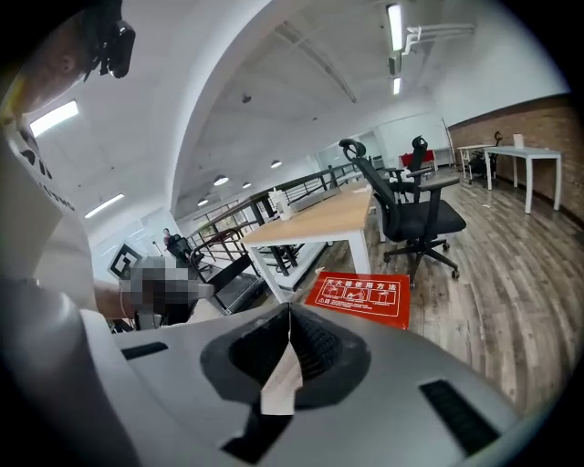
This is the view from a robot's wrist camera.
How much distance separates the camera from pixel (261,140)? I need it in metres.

about 5.05 m

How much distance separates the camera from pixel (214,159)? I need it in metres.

about 4.49 m

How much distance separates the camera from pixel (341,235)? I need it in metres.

about 0.50 m

